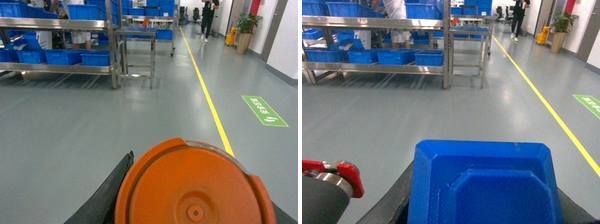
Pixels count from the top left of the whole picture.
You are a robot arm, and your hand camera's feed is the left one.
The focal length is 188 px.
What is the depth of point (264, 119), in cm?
213.3
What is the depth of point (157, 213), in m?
0.068
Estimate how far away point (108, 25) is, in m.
2.321
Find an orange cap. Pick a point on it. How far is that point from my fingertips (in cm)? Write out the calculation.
Where the fingertips would meet: pixel (169, 158), depth ≈ 10.1 cm
Orange cap: pixel (190, 186), depth ≈ 6.8 cm
Ahead = object depth − fingertip depth = 6.8 − 10.1 = -3.3 cm
Right of the fingertips ≈ 0.5 cm
Down from the fingertips ≈ 0.3 cm
Total distance = √(ahead² + right² + down²) = √((-3.3)² + 0.5² + 0.3²) = 3.4 cm
